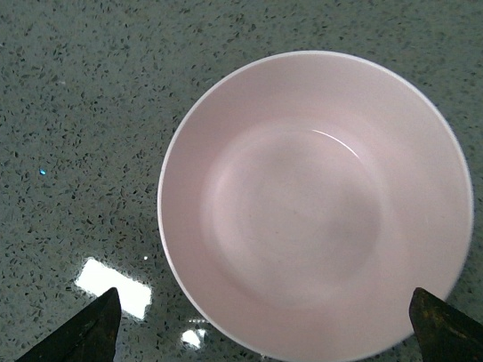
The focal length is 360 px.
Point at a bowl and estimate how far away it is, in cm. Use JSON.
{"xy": [314, 190], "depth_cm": 17.6}
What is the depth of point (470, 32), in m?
0.185
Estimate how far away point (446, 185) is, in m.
0.139
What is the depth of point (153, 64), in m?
0.183
